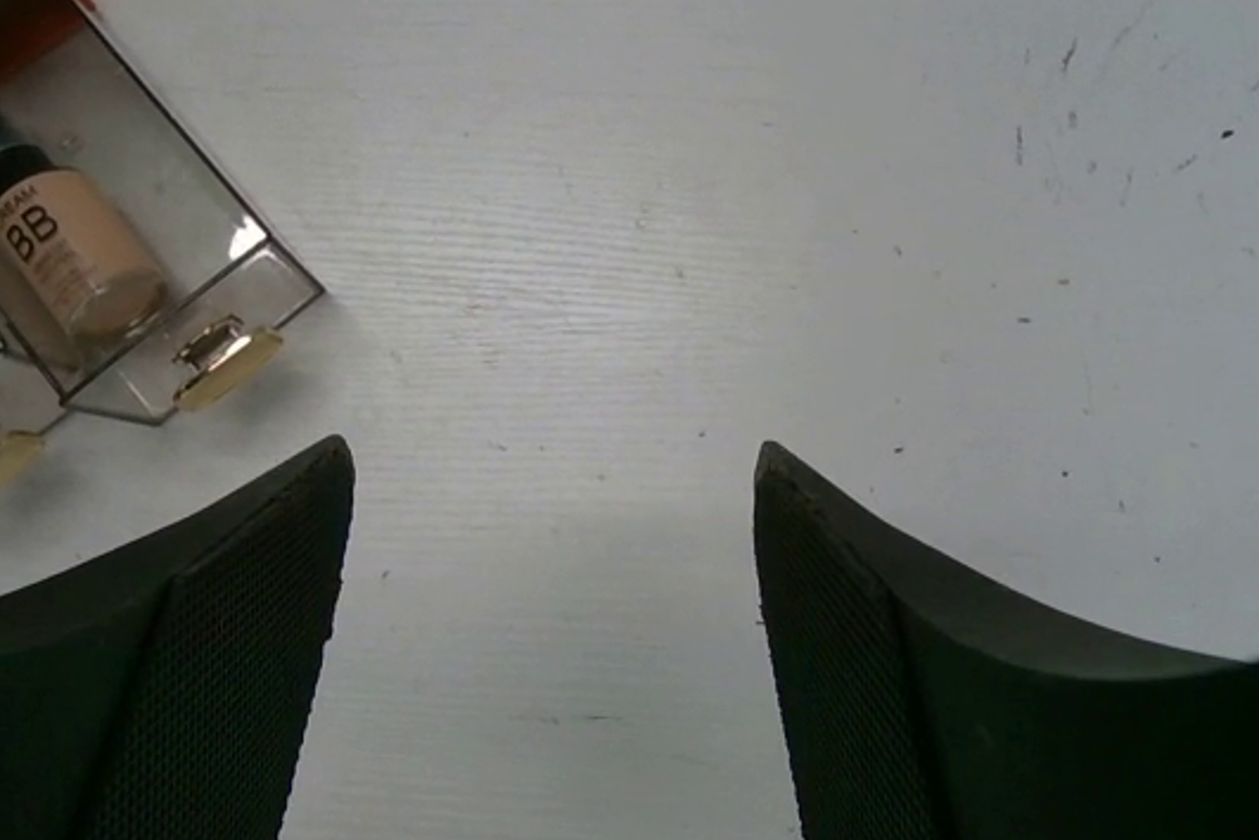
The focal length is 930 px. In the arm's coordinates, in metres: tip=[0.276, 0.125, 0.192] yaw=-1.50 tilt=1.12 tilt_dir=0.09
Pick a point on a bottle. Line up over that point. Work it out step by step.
Bottle: at (79, 252)
Spot straight below the gripper: (581, 526)
Error right in the image ≈ -0.166 m
Error up in the image ≈ 0.084 m
Image right, in the arm's axes = (cos(yaw), sin(yaw)) = (cos(-1.50), sin(-1.50)) = (0.071, -0.997)
Image up, in the arm's axes = (-sin(yaw), cos(yaw)) = (0.997, 0.071)
Move = error right × image right + error up × image up = -0.166 × (0.071, -0.997) + 0.084 × (0.997, 0.071) = (0.072, 0.171) m
New position = tip + move = (0.276, 0.125) + (0.072, 0.171) = (0.348, 0.296) m
Distance to move = √(0.072² + 0.171²) = 0.186 m
Lined up before moving (within 0.02 m)? 0.186 ≥ 0.02, so no
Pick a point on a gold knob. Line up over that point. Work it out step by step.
Gold knob: at (226, 352)
Spot straight below the gripper: (581, 526)
Error right in the image ≈ -0.112 m
Error up in the image ≈ 0.050 m
Image right, in the arm's axes = (cos(yaw), sin(yaw)) = (cos(-1.50), sin(-1.50)) = (0.071, -0.997)
Image up, in the arm's axes = (-sin(yaw), cos(yaw)) = (0.997, 0.071)
Move = error right × image right + error up × image up = -0.112 × (0.071, -0.997) + 0.050 × (0.997, 0.071) = (0.042, 0.115) m
New position = tip + move = (0.276, 0.125) + (0.042, 0.115) = (0.318, 0.240) m
Distance to move = √(0.042² + 0.115²) = 0.122 m
Lined up before moving (within 0.02 m)? 0.122 ≥ 0.02, so no
